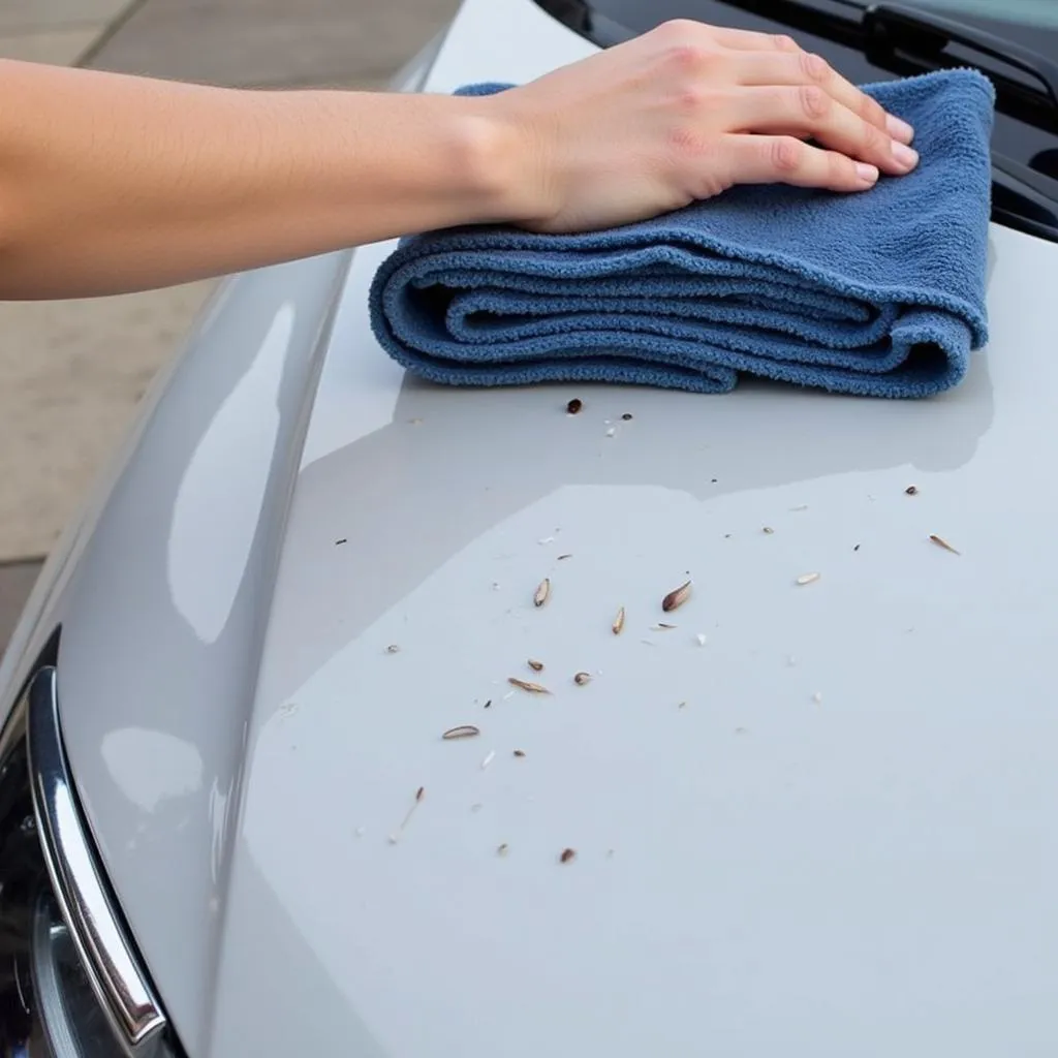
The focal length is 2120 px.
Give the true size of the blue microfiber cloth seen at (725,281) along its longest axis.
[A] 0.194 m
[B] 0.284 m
B
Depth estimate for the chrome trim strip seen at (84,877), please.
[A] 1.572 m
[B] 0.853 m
B
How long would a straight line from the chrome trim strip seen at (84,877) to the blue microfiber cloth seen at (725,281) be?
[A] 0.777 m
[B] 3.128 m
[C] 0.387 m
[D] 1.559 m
C
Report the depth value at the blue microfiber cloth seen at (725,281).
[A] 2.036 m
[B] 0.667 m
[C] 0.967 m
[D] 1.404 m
C
